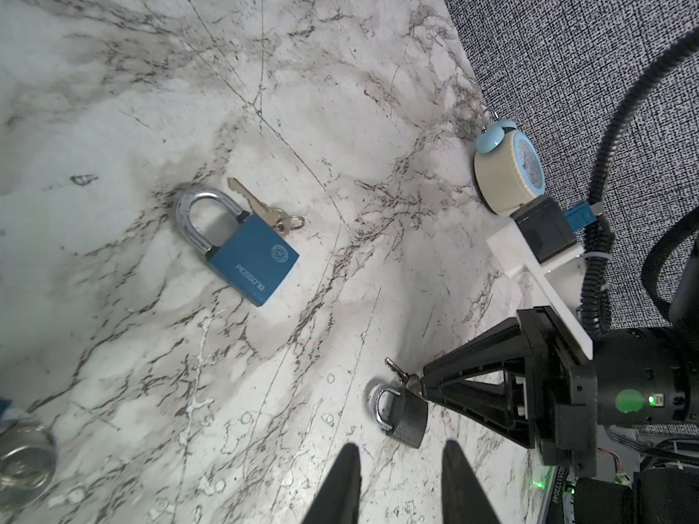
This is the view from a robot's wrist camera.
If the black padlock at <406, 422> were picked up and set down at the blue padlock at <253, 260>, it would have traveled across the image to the left.
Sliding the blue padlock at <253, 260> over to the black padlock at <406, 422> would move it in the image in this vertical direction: down.
